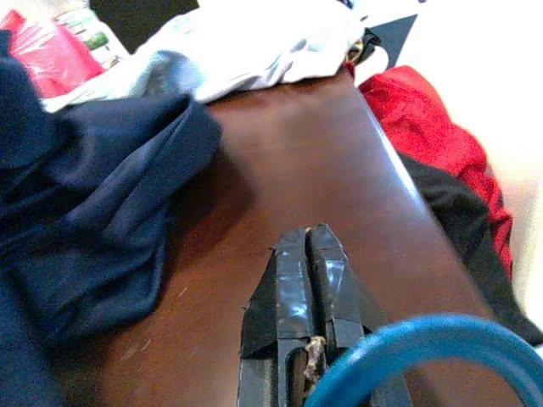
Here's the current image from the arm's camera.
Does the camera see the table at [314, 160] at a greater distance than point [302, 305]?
Yep
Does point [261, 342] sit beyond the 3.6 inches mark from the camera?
Nope
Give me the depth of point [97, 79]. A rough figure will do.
Its depth is about 36 centimeters.
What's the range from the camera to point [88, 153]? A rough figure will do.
Roughly 17 centimeters.
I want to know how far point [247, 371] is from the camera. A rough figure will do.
Looks like 6 centimeters.
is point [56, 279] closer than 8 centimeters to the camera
Nope
